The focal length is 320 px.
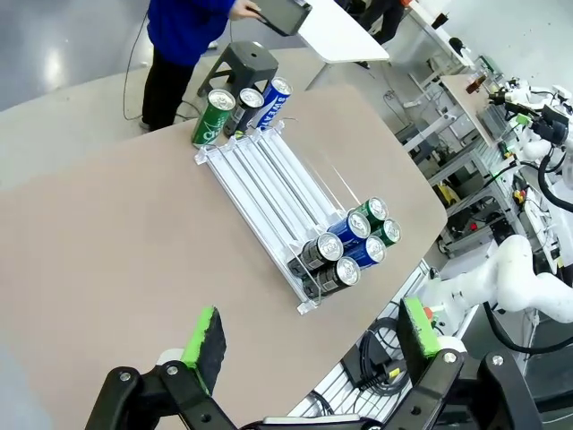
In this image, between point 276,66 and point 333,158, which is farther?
point 276,66

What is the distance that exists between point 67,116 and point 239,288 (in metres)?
1.503

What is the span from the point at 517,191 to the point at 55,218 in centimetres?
248.1

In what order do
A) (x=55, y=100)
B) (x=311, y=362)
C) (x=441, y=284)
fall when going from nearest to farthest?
(x=311, y=362) → (x=441, y=284) → (x=55, y=100)

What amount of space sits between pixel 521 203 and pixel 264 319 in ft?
6.706

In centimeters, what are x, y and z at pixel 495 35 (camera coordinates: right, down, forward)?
(256.2, -222.9, 290.4)

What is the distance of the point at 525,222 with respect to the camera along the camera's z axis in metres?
1.771

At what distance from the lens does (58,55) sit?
1485mm

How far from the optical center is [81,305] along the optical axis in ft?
1.396

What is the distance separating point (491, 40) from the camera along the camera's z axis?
9.743ft

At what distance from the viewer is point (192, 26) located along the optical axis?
88.9 cm

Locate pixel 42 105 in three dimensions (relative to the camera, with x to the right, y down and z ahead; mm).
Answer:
(-1314, -614, 1334)

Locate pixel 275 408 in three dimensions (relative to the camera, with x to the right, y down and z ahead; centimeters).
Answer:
(-1.7, 33.5, 50.5)

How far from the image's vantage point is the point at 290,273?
62.5 centimetres

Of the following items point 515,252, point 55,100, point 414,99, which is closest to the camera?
point 515,252

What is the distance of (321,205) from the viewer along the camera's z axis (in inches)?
29.27

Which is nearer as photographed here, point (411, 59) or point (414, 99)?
point (414, 99)

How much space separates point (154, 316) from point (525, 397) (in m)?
0.508

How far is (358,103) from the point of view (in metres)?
1.041

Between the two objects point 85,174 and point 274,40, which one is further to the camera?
point 274,40

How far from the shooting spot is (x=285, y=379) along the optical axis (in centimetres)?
53.8

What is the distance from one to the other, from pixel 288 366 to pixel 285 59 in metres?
2.420

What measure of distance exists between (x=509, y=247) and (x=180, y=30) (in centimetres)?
120.1
